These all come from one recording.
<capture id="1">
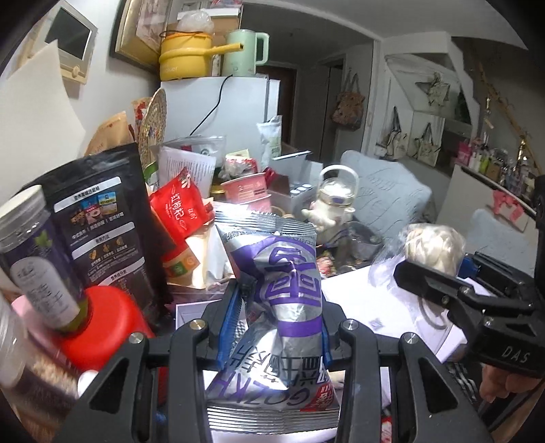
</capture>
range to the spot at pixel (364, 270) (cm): 34.3
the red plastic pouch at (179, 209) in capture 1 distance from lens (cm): 36.2
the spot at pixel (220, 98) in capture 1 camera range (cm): 71.7
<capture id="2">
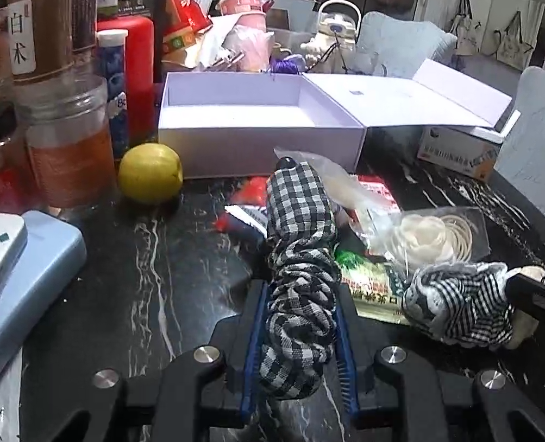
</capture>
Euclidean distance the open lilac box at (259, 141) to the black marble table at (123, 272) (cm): 18.3
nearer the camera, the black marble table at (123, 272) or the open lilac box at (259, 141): black marble table
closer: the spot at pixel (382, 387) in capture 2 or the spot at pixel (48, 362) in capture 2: spot at pixel (382, 387) in capture 2
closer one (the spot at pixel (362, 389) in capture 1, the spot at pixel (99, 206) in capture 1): spot at pixel (362, 389) in capture 1
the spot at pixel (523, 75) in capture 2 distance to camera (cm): 57.9
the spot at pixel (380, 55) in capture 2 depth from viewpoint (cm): 87.6
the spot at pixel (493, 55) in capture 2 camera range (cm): 189.8
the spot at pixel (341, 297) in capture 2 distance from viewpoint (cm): 10.6
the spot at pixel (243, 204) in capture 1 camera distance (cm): 35.6
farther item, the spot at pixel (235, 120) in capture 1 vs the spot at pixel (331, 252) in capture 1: spot at pixel (235, 120) in capture 1
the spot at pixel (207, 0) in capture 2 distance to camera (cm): 57.8
